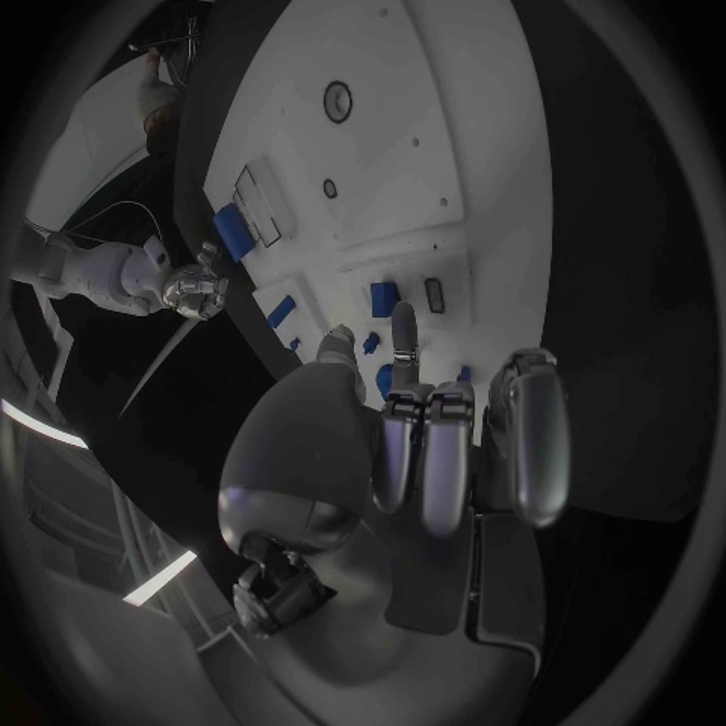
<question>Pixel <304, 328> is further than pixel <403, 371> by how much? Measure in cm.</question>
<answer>15.7 cm</answer>
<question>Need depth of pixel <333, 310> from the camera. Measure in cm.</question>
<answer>23.9 cm</answer>
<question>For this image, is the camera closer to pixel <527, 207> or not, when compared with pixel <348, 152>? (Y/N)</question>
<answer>Y</answer>
